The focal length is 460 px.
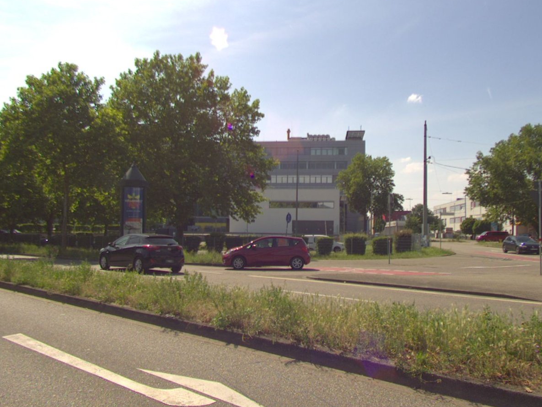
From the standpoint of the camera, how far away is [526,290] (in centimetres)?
1254

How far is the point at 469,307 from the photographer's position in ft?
31.0

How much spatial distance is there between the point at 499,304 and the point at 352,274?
795 centimetres

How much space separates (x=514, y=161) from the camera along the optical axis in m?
78.1

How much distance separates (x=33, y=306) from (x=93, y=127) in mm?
22712

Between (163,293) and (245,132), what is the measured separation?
29477 millimetres

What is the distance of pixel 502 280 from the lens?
1578 centimetres

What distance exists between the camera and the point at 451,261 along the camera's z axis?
1079 inches

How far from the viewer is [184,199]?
34.1 meters

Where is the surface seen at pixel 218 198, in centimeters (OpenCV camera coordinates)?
(-409, -34, 3569)

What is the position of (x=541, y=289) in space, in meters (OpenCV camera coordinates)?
(7.58, 2.34, 12.66)

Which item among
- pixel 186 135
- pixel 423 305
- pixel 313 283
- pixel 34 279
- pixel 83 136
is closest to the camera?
pixel 423 305

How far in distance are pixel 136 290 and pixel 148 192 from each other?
78.7 ft

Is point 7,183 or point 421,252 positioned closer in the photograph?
point 421,252

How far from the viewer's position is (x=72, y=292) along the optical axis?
29.7ft

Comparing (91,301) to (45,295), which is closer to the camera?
(91,301)

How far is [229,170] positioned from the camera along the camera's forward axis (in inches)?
1429

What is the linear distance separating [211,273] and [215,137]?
60.3 feet

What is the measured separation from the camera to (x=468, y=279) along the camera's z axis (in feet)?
53.8

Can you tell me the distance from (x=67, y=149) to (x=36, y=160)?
119 inches

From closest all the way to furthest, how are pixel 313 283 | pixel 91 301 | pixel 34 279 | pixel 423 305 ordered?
1. pixel 91 301
2. pixel 423 305
3. pixel 34 279
4. pixel 313 283

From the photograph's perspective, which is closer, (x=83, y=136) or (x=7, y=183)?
(x=83, y=136)

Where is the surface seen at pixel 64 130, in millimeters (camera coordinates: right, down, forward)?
(-12931, -4439, 28775)
